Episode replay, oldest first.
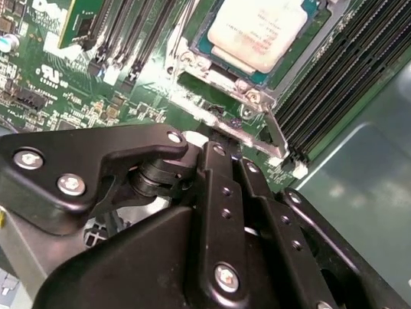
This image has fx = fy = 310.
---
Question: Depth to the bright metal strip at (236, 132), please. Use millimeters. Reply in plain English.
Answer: I'd say 157 millimetres.

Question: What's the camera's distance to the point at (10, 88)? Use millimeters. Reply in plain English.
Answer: About 189 millimetres from the camera.

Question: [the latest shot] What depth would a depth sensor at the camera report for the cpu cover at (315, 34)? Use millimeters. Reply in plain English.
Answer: I'd estimate 171 millimetres.

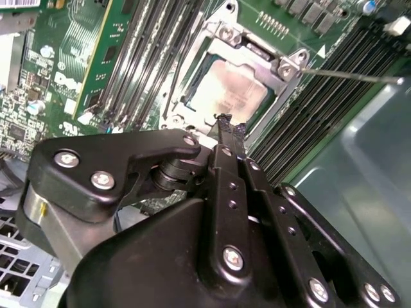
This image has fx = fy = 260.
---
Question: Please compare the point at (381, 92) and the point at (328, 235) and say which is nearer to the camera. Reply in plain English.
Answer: The point at (328, 235) is in front.

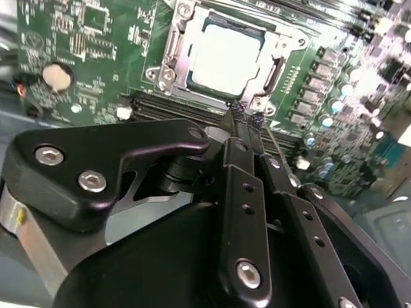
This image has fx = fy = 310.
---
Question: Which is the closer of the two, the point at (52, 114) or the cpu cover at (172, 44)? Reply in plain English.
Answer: The cpu cover at (172, 44).

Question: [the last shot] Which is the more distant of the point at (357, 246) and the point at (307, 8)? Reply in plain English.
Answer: Looks like the point at (307, 8).

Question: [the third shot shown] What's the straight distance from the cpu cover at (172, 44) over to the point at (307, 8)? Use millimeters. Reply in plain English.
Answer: Straight line: 92 millimetres.

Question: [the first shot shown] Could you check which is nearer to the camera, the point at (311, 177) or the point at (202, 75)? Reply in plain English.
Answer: The point at (202, 75) is closest.

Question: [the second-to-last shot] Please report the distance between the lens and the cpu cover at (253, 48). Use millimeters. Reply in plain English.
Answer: It's roughly 161 millimetres from the lens.

